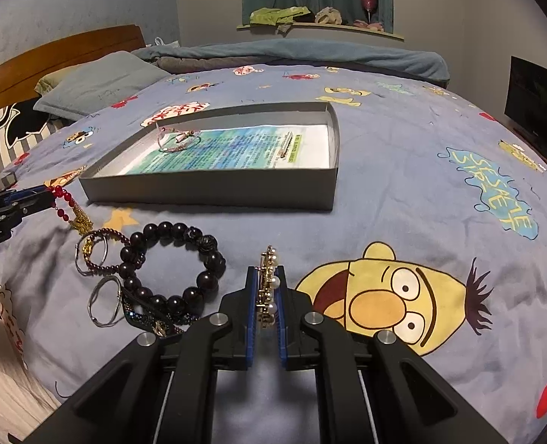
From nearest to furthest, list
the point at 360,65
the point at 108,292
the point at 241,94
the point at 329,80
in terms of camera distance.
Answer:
1. the point at 108,292
2. the point at 241,94
3. the point at 329,80
4. the point at 360,65

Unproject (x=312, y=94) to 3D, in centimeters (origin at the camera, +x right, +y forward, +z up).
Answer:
(9.4, 47.6, 29.4)

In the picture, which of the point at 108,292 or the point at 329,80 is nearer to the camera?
the point at 108,292

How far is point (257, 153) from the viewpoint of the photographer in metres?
0.254

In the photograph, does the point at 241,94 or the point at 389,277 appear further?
the point at 241,94

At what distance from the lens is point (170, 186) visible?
18.3cm

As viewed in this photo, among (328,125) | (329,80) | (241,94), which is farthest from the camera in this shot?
(329,80)

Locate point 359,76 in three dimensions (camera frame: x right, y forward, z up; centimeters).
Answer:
(33.8, 72.4, 55.7)

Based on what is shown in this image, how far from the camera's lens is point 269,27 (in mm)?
1645

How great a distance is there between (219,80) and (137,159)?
609mm

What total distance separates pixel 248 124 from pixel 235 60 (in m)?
0.970

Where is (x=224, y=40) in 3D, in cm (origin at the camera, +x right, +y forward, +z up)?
(-47.5, 177.7, 183.4)

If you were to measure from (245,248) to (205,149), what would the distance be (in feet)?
0.599

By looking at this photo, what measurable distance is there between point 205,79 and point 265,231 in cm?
89.2

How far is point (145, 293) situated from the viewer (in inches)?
5.69

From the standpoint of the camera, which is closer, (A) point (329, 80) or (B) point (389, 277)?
(B) point (389, 277)

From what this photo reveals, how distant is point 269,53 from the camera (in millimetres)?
957

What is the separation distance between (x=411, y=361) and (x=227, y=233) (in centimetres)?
14.4

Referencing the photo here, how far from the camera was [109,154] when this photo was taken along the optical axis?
260mm

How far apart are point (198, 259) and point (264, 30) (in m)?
2.399

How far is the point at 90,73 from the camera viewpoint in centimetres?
66.0

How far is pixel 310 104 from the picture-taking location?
288 millimetres

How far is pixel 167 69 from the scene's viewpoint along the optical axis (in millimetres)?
1030
